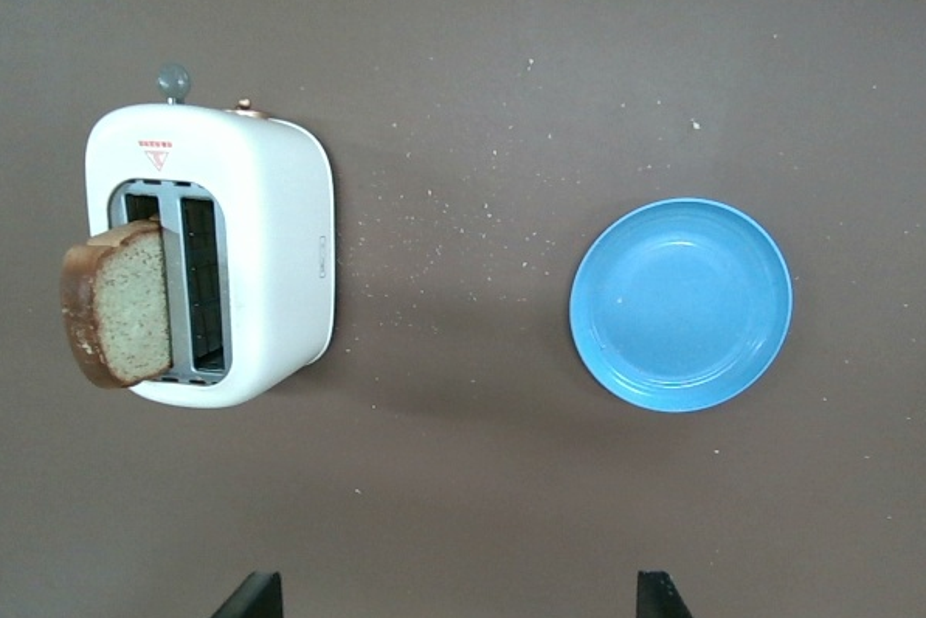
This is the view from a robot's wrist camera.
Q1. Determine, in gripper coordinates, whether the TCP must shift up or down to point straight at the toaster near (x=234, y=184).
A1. up

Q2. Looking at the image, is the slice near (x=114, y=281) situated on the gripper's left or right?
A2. left

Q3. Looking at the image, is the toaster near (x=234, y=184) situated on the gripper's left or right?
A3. left

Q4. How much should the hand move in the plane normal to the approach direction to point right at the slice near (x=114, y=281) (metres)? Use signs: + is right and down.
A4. [-0.241, -0.091]

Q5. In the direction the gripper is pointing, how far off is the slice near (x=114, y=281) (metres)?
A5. 0.231

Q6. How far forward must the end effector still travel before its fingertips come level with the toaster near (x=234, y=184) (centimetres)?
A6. 26.3

